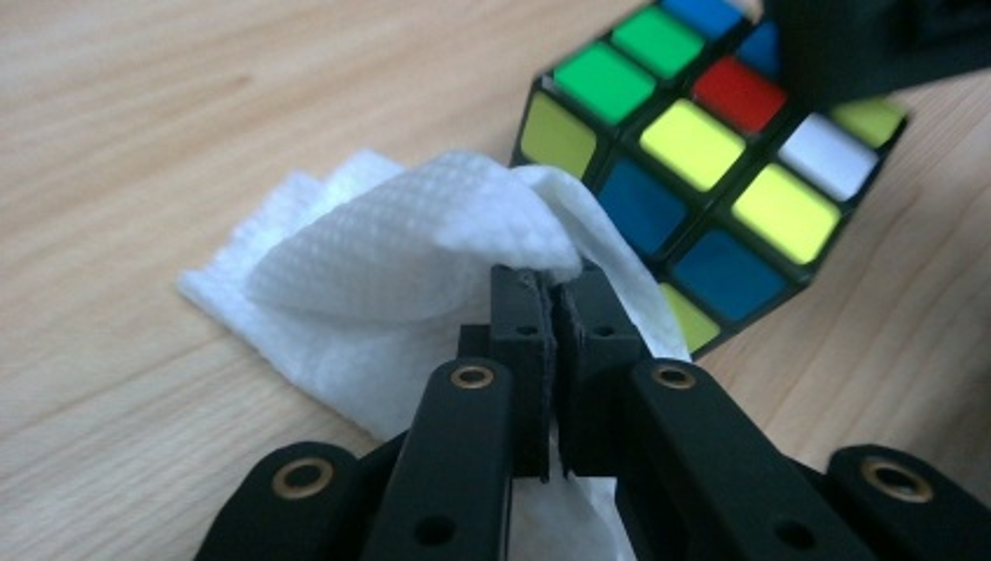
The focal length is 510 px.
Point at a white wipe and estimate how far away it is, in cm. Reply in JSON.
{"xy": [344, 281], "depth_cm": 9.8}
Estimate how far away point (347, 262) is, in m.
0.10
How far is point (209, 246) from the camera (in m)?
0.12
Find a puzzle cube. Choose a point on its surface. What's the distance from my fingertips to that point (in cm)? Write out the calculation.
Where the fingertips would meet: at (517, 259), depth: about 10.8 cm
Puzzle cube: at (728, 174), depth: about 8.4 cm
Ahead = object depth - fingertip depth = 8.4 - 10.8 = -2.4 cm
Right of the fingertips: about 3.4 cm
Down from the fingertips: about -1.3 cm
Straight-line distance = sqrt(ahead^2 + right^2 + down^2) = sqrt((-2.4)^2 + 3.4^2 + (-1.3)^2) = 4.4 cm
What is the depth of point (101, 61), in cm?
14.5
